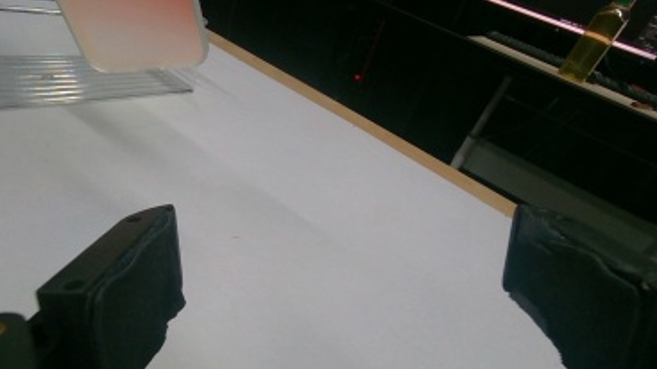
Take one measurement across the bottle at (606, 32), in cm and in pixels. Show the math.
True size: about 7.3 cm
Edges: (592, 22), (615, 39)
Apparent size = sqrt((615 - 592)^2 + (39 - 22)^2) = 29 px
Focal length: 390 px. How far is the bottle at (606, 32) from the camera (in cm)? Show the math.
Depth = focal length * true size / apparent size = 390 * 7.3 / 29 = 98.2 cm
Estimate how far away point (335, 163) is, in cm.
38.1
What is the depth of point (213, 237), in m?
0.25
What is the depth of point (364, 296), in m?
0.24
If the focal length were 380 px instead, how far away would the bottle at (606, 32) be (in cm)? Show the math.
Depth = focal length * true size / apparent size = 380 * 7.3 / 29 = 95.7 cm
